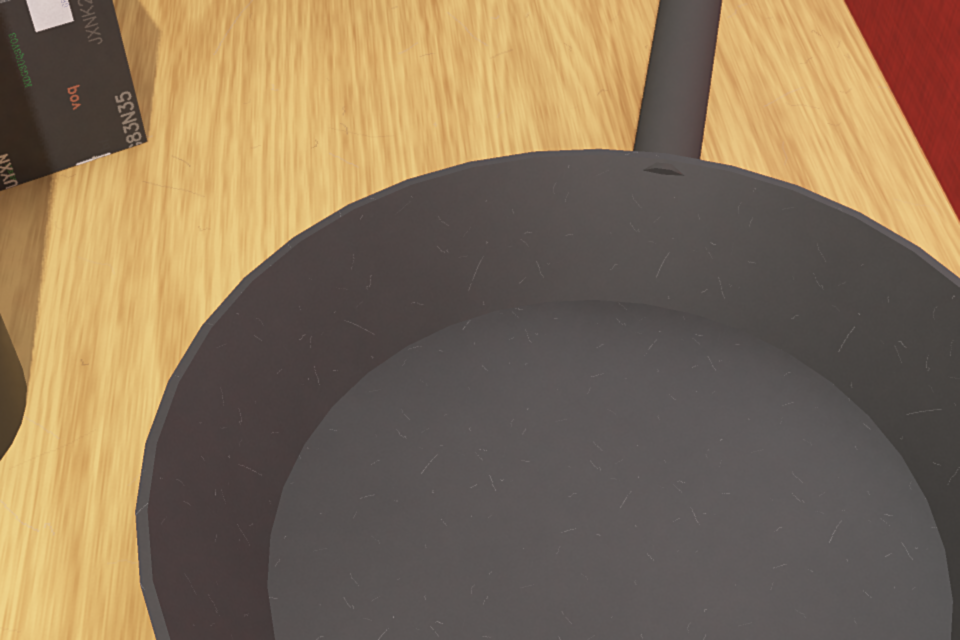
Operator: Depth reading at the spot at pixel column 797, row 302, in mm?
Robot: Its depth is about 398 mm.
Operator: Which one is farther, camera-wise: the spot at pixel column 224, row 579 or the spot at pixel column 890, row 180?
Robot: The farther one is the spot at pixel column 890, row 180.
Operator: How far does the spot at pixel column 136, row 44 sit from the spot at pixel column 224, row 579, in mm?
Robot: That's roughly 275 mm.
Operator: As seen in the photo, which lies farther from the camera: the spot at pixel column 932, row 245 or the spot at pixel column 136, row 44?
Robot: The spot at pixel column 136, row 44 is farther.
